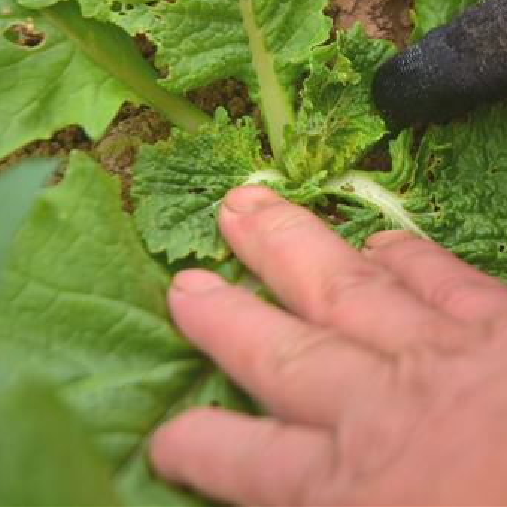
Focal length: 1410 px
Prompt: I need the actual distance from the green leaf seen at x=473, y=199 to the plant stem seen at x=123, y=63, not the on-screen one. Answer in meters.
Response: 0.122

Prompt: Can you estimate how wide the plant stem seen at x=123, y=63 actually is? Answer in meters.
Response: 0.011

